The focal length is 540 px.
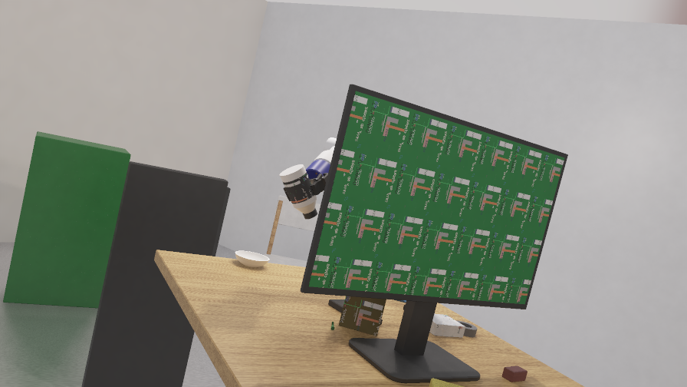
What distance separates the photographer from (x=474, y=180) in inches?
40.45

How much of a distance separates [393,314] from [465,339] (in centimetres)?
18.1

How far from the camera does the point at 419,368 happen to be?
3.237 feet

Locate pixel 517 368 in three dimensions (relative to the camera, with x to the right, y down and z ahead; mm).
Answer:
(346, 347, 1084)

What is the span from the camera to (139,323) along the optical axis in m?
2.26

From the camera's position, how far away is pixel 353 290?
0.93 metres

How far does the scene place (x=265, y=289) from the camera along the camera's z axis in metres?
1.29

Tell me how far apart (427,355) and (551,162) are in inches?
18.53

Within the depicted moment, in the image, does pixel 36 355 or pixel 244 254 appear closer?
pixel 244 254

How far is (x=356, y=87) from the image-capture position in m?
0.86

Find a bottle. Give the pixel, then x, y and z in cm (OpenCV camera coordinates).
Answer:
[300,190], at (-9.0, -0.6, 113.1)

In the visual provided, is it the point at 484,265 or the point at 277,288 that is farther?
the point at 277,288

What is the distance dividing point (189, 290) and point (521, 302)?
70.4cm

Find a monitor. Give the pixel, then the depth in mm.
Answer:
(428, 223), 991 mm

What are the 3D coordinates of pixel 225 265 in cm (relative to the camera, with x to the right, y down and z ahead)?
(-30.6, 18.6, 141.3)

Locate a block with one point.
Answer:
(514, 374)

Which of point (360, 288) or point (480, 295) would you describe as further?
point (480, 295)

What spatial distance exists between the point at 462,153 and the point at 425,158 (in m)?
0.09

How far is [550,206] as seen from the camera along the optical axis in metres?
1.15

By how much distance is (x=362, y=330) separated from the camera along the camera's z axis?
1.14 meters

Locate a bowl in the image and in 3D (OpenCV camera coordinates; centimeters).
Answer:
[251, 256], at (-25.5, 17.4, 151.7)
